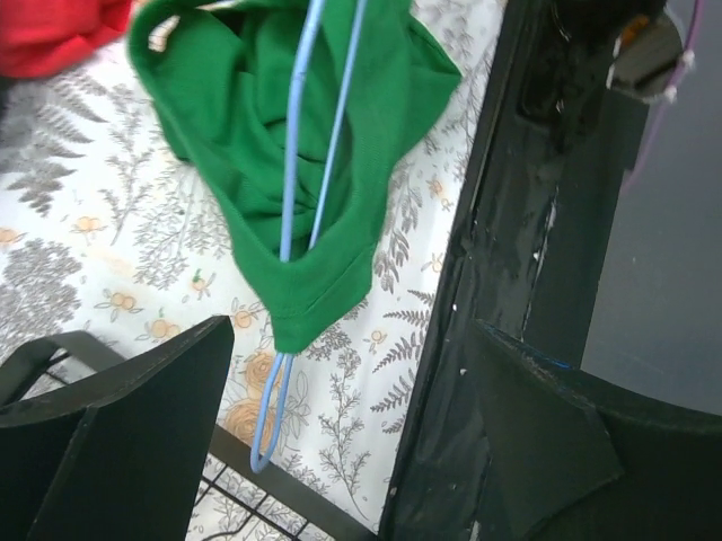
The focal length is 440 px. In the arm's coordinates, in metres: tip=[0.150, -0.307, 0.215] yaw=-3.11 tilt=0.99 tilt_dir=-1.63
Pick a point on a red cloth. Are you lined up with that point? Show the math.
Red cloth: pixel (46, 34)
Going straight down, the gripper lands at: (316, 325)
Gap right in the picture ≈ -0.189 m
Gap up in the picture ≈ 0.197 m
Picture right, in the arm's axes = (cos(yaw), sin(yaw)) = (cos(-3.11), sin(-3.11)) = (-1.000, -0.032)
Picture up, in the arm's axes = (-sin(yaw), cos(yaw)) = (0.032, -1.000)
Move = gap right * picture right + gap up * picture up = -0.189 * (-1.000, -0.032) + 0.197 * (0.032, -1.000) = (0.195, -0.191) m
New position = tip + move = (0.150, -0.307) + (0.195, -0.191) = (0.345, -0.498) m
Distance to move = sqrt(0.195^2 + (-0.191)^2) = 0.273 m
Lined up (within 0.02 m)? 0.273 >= 0.02, so no
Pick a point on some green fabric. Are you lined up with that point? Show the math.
Green fabric: pixel (219, 79)
Going straight down, the gripper lands at: (316, 325)
Gap right in the picture ≈ -0.067 m
Gap up in the picture ≈ 0.155 m
Picture right, in the arm's axes = (cos(yaw), sin(yaw)) = (cos(-3.11), sin(-3.11)) = (-1.000, -0.032)
Picture up, in the arm's axes = (-sin(yaw), cos(yaw)) = (0.032, -1.000)
Move = gap right * picture right + gap up * picture up = -0.067 * (-1.000, -0.032) + 0.155 * (0.032, -1.000) = (0.072, -0.153) m
New position = tip + move = (0.150, -0.307) + (0.072, -0.153) = (0.222, -0.460) m
Distance to move = sqrt(0.072^2 + (-0.153)^2) = 0.169 m
Lined up (within 0.02 m)? 0.169 >= 0.02, so no
